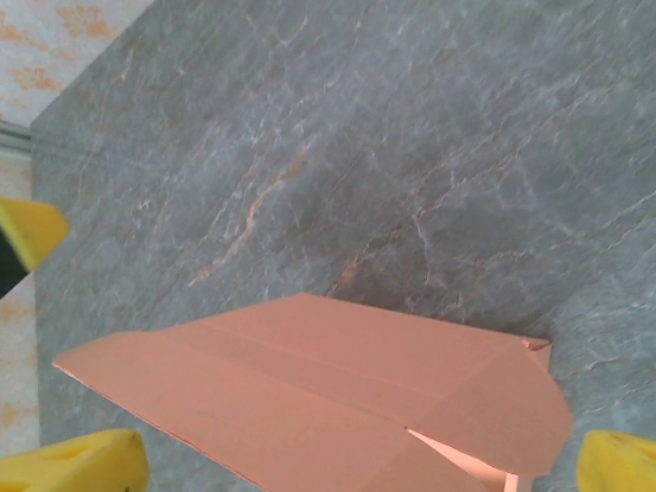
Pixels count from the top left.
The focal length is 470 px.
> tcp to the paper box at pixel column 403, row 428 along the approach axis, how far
0.042 m forward.
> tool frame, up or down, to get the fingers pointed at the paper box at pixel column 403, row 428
Down.
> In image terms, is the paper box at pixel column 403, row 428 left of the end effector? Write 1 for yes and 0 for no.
0
